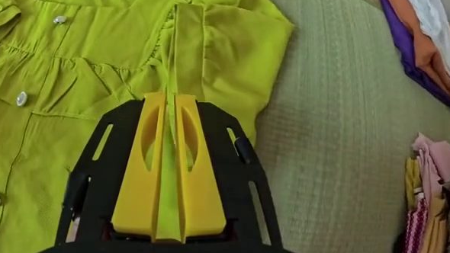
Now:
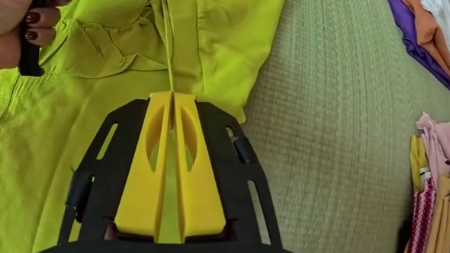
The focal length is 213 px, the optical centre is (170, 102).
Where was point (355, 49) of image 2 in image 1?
[356, 79]
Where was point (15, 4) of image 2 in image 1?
moved
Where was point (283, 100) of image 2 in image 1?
[289, 138]
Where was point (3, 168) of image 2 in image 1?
[21, 209]
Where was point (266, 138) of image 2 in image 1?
[273, 176]
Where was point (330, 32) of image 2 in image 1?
[333, 63]
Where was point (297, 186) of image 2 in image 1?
[301, 217]
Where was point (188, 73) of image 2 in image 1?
hidden
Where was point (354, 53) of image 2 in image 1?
[355, 83]
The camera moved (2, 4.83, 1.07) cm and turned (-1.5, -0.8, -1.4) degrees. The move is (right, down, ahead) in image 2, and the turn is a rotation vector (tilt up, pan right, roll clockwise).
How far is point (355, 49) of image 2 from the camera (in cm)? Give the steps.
In image 1: (356, 79)
Lens distortion: too large to triangulate
Estimated depth ≈ 27.1 cm
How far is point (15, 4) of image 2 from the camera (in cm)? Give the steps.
In image 1: it moved, so can't triangulate
Estimated depth ≈ 14.6 cm
